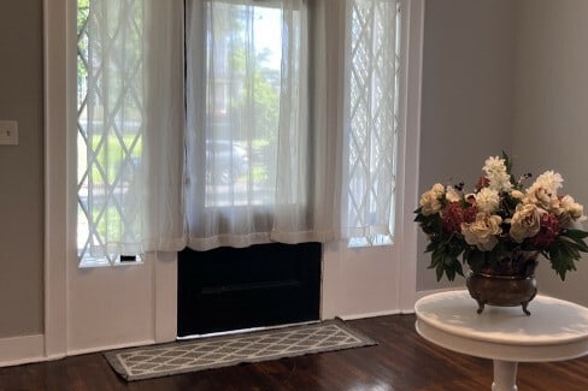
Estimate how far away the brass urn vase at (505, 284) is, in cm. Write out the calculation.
Opposite edges: (465, 283), (536, 283)
Actual span ≈ 20.7 cm
Span in the image = 536 − 465 = 71 px
Focal length ≈ 740 px
Depth = focal length × actual span ÷ span in the image = 740 × 20.7 ÷ 71 = 215.7 cm
